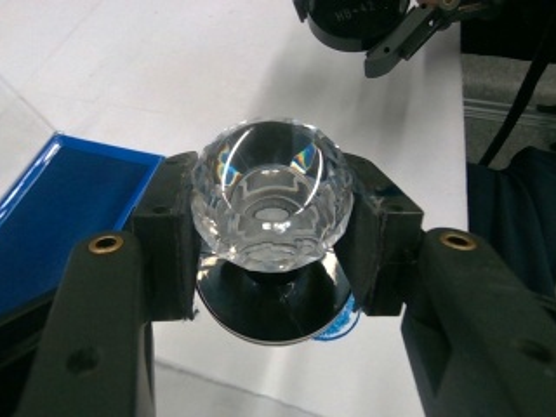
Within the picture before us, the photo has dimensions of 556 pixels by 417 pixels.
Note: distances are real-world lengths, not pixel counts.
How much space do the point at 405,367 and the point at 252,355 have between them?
0.239 ft

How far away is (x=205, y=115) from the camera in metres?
0.278

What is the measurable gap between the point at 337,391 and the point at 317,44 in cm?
27.1

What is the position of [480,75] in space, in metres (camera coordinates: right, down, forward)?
(0.684, -0.453, 1.344)

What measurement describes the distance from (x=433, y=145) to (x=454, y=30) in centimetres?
14.1

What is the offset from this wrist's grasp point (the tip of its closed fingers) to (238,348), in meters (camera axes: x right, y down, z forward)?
(-0.014, 0.074, 0.078)

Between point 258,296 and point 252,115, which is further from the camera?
point 252,115

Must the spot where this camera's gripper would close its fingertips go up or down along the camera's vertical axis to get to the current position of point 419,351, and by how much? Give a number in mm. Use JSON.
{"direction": "down", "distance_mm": 30}

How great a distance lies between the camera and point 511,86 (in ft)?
4.314

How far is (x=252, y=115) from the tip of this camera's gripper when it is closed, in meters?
0.182

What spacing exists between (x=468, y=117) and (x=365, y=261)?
4.321ft

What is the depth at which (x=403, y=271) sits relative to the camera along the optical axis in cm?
7.6

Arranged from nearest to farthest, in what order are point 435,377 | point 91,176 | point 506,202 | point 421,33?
1. point 435,377
2. point 421,33
3. point 91,176
4. point 506,202

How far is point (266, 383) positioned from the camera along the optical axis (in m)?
0.177

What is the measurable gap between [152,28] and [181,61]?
6.4 centimetres

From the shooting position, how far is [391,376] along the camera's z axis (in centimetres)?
18.1

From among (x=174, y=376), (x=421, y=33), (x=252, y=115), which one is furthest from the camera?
(x=252, y=115)

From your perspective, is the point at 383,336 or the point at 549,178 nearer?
the point at 383,336

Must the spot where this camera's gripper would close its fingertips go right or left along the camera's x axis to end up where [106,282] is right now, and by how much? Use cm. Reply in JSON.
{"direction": "left", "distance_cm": 2.3}

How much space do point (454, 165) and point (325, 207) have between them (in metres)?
0.205

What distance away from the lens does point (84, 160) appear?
233 millimetres

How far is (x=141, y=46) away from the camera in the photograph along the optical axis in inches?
12.90

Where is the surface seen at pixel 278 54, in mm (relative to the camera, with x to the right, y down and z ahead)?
(0, -130, 319)

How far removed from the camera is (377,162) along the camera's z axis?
0.832ft

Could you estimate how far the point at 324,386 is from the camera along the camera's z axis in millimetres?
178

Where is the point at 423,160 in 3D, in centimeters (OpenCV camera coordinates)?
(9.3, -3.1, 25.4)

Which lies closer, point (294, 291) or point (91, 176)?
point (294, 291)
